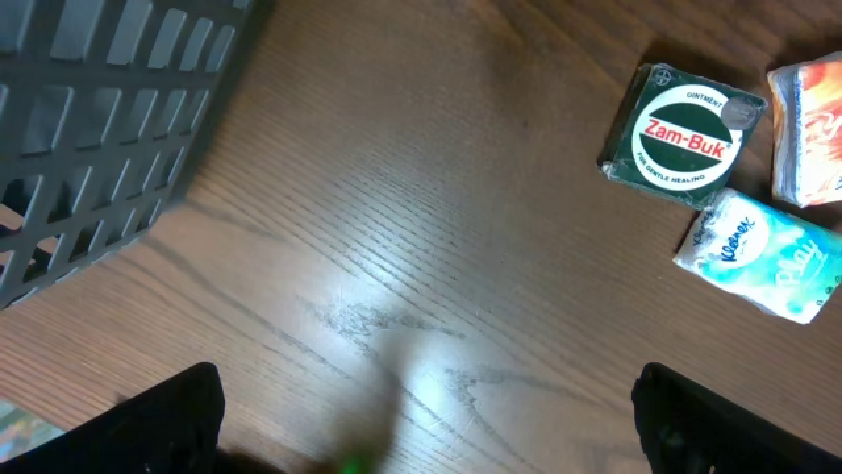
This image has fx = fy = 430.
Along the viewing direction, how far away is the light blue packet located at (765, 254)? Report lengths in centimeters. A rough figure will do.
Approx. 23 cm
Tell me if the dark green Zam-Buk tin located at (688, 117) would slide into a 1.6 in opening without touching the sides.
No
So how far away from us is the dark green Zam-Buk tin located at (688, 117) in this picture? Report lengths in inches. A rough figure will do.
Approx. 9 in
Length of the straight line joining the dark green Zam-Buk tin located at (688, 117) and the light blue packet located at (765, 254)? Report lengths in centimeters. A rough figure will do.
Approx. 9 cm
